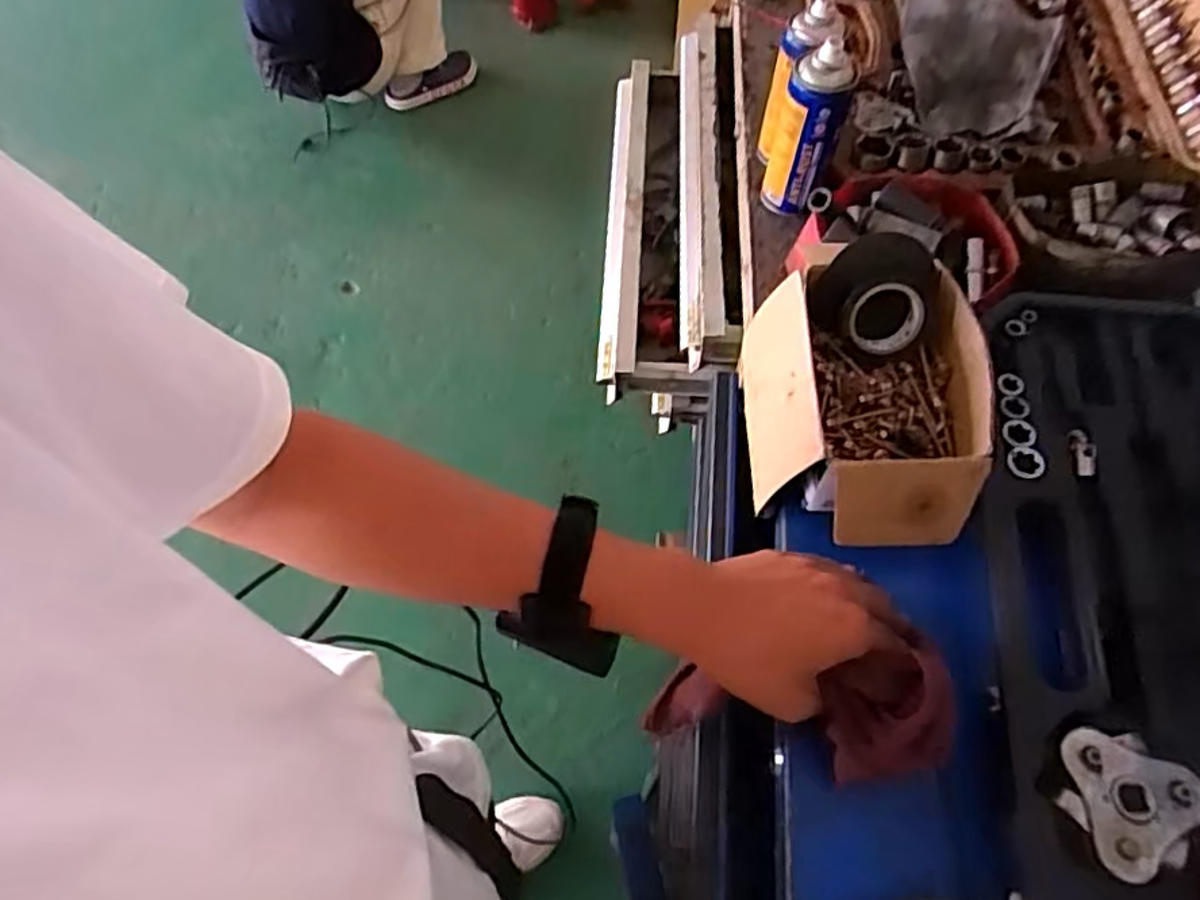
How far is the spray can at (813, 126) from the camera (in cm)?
81.4
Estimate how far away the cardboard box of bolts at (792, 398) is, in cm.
54.0
